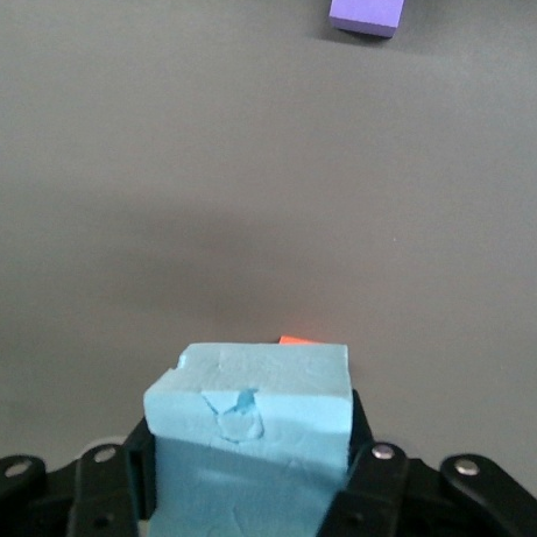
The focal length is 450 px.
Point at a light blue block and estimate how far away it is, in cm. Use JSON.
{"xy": [248, 421], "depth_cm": 13.1}
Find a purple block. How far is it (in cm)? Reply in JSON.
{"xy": [367, 4], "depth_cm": 39.4}
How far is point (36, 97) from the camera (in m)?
0.528
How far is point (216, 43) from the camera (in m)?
0.478
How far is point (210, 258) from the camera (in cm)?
55.4
